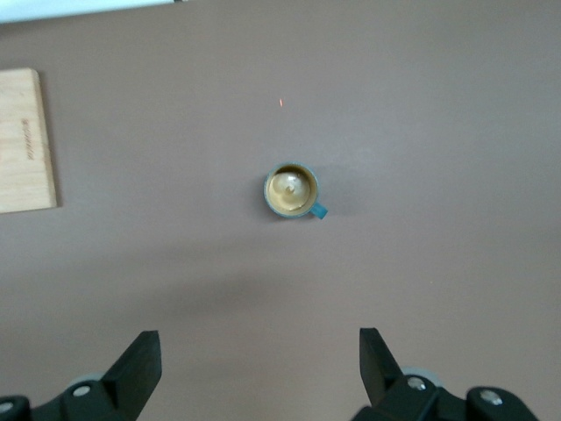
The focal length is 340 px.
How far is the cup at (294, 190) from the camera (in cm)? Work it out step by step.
Actual span ≈ 9.3 cm
Endpoints: (294, 218), (296, 162)
Span in pixels = √((296 − 294)² + (218 − 162)²) = 56 px
Depth = focal length × actual span / span in pixels = 340 × 9.3 / 56 = 56.5 cm
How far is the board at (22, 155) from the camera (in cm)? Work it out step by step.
Actual span ≈ 24.1 cm
Endpoints: (14, 69), (28, 210)
Span in pixels = √((28 − 14)² + (210 − 69)²) = 142 px
Depth = focal length × actual span / span in pixels = 340 × 24.1 / 142 = 57.7 cm
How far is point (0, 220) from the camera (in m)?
0.607
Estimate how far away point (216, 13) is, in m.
0.583
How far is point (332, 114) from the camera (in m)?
0.593
